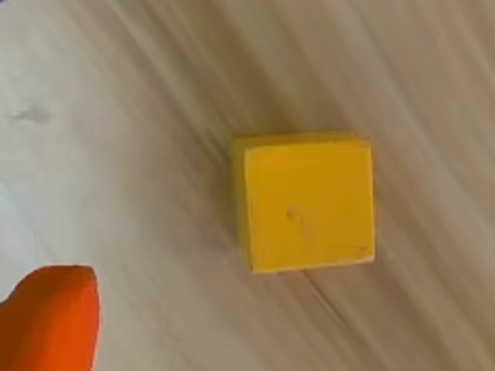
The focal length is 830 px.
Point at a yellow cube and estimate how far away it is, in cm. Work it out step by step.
Pixel: (304, 201)
Endpoints: (236, 206), (373, 198)
Apparent size = sqrt((373 - 236)**2 + (206 - 198)**2) = 137 px
True size ~ 4.3 cm
Distance = focal length * true size / apparent size = 830 * 4.3 / 137 = 26.1 cm
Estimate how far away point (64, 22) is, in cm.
26.9
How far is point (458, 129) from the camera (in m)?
0.303
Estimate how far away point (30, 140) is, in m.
0.275
